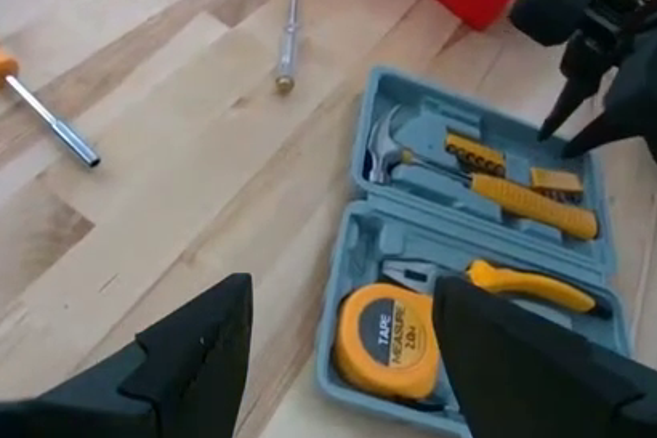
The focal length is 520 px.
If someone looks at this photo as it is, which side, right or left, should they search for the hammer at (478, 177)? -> right
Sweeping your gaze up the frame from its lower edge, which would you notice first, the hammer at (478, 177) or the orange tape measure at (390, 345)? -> the orange tape measure
